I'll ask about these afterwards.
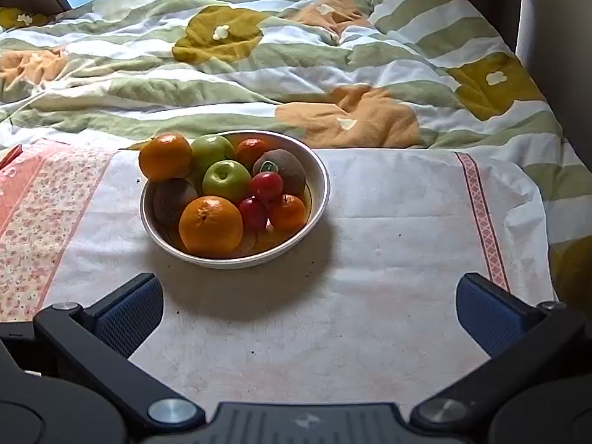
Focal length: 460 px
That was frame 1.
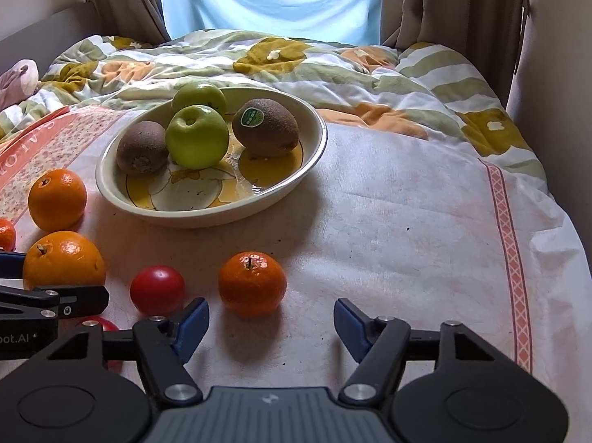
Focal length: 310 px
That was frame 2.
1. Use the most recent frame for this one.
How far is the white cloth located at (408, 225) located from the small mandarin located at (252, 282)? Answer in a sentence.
The small mandarin located at (252, 282) lies at a distance from the white cloth located at (408, 225) of about 12.8 cm.
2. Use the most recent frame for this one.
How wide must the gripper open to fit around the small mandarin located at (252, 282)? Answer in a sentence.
A grasp on the small mandarin located at (252, 282) requires a jaw opening of about 3.7 cm.
